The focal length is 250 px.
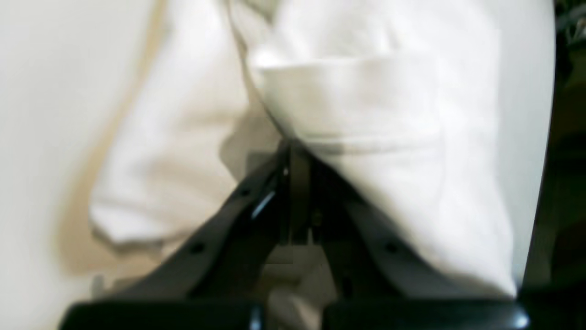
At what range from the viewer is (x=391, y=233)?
0.069 metres

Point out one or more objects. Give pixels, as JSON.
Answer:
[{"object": "shirt", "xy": [389, 114]}]

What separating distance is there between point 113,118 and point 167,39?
2.05 inches

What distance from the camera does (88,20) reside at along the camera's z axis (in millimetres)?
124

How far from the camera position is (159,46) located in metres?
0.136

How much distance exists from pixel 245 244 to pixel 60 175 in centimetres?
10.1

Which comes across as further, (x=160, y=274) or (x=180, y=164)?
(x=180, y=164)

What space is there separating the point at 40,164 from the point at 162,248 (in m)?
0.065

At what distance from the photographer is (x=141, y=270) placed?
0.392ft

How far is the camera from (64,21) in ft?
0.392

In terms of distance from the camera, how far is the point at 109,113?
0.123 metres

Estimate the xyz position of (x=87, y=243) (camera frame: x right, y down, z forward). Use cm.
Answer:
(-9.7, 3.5, 11.3)

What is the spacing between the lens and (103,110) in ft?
0.400

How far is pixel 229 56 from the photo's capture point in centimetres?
14.9

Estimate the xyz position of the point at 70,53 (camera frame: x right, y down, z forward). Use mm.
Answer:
(-111, -56, 119)

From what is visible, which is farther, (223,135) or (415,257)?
(223,135)
